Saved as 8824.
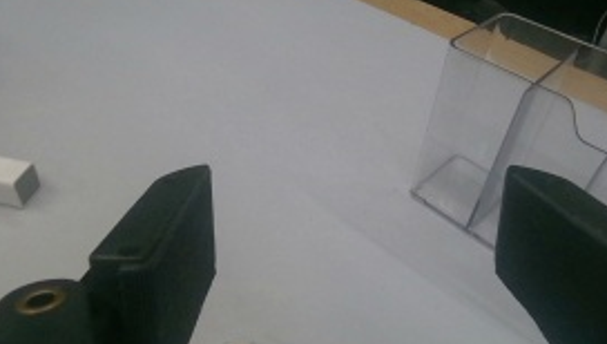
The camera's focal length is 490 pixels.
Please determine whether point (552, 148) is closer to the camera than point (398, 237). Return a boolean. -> true
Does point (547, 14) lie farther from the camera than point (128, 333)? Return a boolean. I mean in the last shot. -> true
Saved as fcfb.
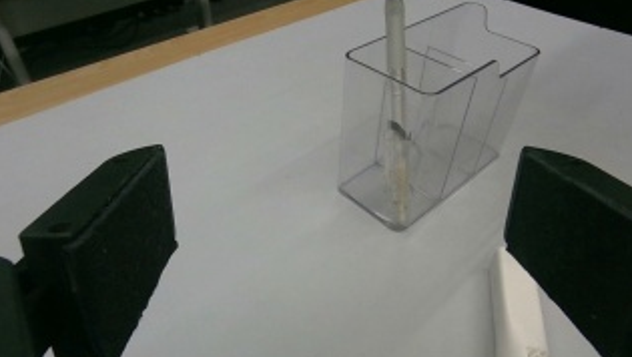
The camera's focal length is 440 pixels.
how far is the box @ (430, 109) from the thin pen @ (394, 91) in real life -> ~2.1 centimeters
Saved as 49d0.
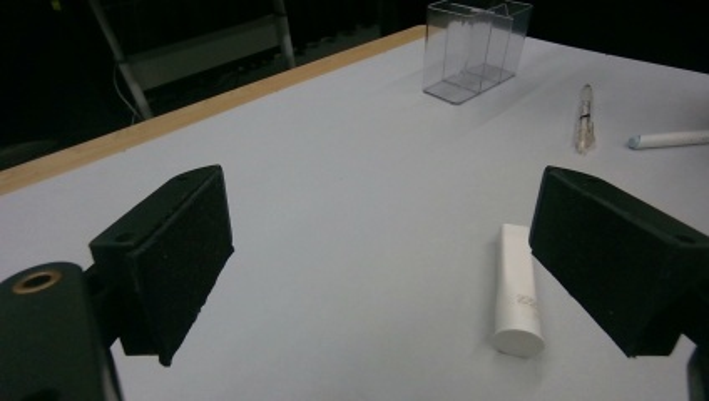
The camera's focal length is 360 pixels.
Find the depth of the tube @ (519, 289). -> ~21.6 centimeters
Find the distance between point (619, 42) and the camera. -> ~72.0 centimeters
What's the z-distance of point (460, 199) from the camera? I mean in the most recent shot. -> ~31.3 centimeters
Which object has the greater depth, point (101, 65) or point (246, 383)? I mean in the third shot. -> point (101, 65)
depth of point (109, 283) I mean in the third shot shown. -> ~6.4 centimeters
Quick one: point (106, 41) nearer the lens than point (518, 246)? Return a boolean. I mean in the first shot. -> false
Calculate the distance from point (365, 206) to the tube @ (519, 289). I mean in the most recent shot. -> ~14.2 centimeters
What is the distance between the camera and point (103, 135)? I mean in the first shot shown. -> ~31.8 centimeters
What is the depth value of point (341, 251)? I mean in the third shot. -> ~27.9 centimeters
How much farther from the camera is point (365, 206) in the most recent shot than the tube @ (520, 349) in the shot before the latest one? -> 11.6 centimeters
